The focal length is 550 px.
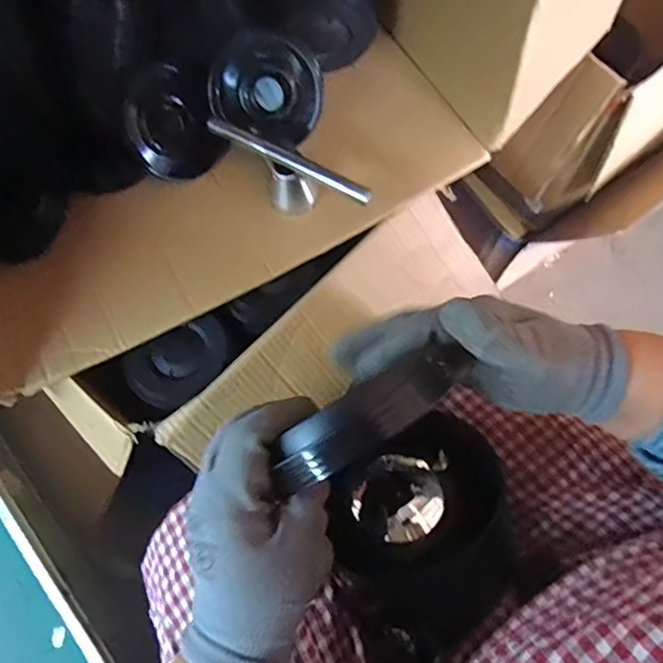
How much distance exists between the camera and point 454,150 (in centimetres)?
63.4

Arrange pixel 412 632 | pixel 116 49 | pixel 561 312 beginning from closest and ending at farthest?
pixel 412 632, pixel 116 49, pixel 561 312

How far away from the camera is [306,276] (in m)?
0.621

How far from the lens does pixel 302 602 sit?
26.8 centimetres

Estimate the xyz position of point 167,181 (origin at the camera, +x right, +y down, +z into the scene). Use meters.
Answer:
(-0.184, -0.169, 0.622)

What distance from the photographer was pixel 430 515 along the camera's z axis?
0.378 meters

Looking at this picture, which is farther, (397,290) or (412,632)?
(397,290)

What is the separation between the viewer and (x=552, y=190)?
34.66 inches

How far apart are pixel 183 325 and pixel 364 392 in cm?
36.5

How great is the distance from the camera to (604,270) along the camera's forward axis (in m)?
1.402

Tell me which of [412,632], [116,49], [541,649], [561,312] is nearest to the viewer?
[541,649]

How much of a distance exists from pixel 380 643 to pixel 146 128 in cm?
54.7

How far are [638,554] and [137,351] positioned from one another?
488mm

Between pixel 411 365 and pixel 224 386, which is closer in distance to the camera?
pixel 411 365

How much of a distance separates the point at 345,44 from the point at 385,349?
439mm

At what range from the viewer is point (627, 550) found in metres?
0.315

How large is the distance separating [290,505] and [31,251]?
0.491 m

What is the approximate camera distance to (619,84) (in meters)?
0.682

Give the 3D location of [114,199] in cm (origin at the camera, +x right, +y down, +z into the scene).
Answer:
(-24.9, -15.2, 63.2)

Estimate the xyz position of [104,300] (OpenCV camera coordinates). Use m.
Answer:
(-0.247, -0.034, 0.601)

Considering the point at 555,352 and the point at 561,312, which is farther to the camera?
the point at 561,312

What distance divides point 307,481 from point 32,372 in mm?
416

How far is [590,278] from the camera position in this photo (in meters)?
1.385
